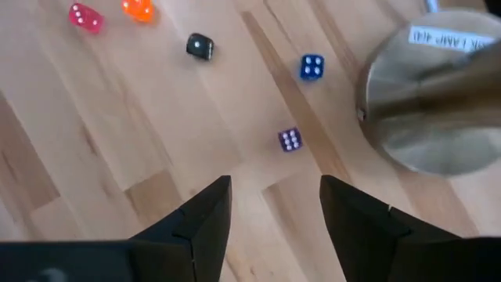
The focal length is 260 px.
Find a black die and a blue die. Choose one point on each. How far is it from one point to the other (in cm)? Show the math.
Black die: at (200, 43), depth: about 16.1 cm
Blue die: at (311, 61), depth: about 16.0 cm
Difference across the image: about 7.1 cm
Depth difference = 16.1 - 16.0 = 0.1 cm
Total distance = sqrt(difference across the image^2 + depth difference^2) = sqrt(7.1^2 + 0.1^2) = 7.1 cm
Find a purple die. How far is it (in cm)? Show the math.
Position in the image: (290, 136)
Opposite edges: (287, 130), (294, 150)
Apparent size = sqrt((294 - 287)^2 + (150 - 130)^2) = 21 px
Real size: about 1.3 cm
Depth = focal length * real size / apparent size = 260 * 1.3 / 21 = 16.1 cm
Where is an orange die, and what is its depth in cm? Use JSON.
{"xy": [139, 12], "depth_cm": 16.5}
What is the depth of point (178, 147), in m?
0.18
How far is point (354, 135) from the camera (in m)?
0.17
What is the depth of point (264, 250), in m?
0.18
